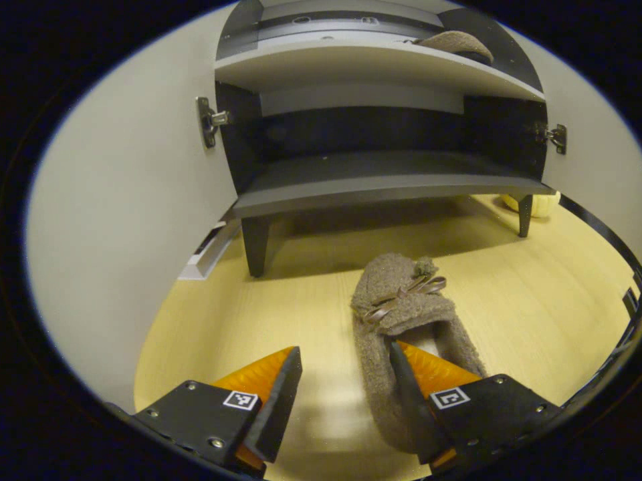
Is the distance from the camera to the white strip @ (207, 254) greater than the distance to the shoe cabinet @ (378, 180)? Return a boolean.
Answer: True
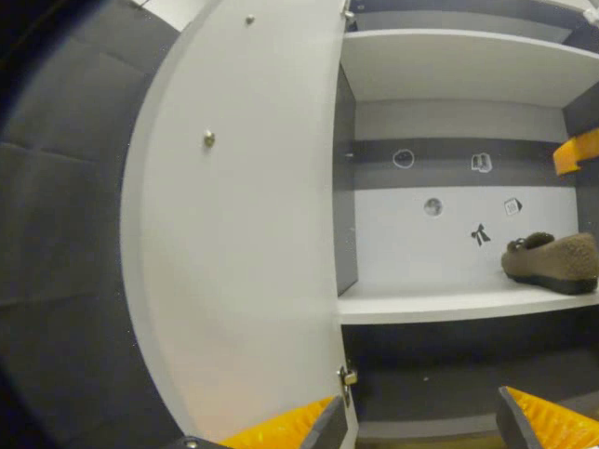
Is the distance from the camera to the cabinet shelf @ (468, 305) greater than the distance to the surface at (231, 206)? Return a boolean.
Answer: True
